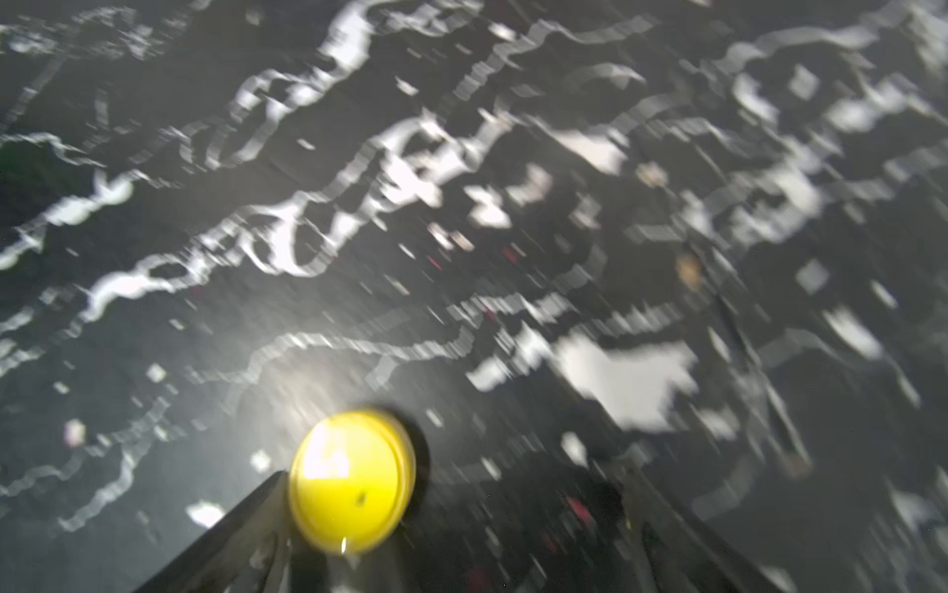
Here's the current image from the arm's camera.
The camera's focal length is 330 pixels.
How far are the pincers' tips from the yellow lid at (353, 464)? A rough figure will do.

Around 0.04 meters to the yellow lid at (353, 464).

